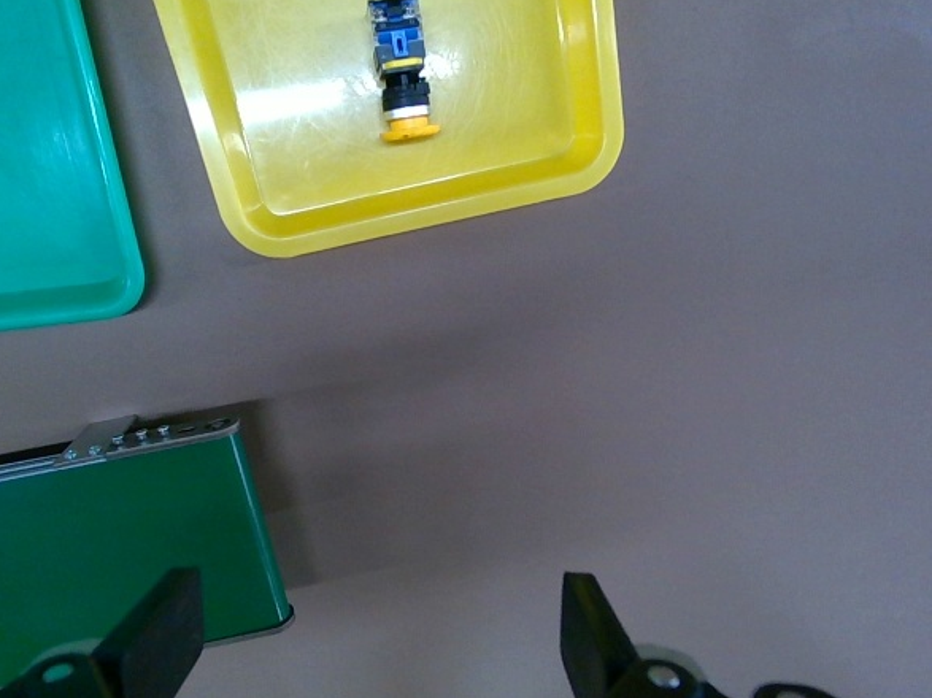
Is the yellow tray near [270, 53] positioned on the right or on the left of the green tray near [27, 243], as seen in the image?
Right
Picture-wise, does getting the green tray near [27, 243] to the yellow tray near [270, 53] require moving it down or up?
Up
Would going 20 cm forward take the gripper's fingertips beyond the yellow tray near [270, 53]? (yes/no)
No
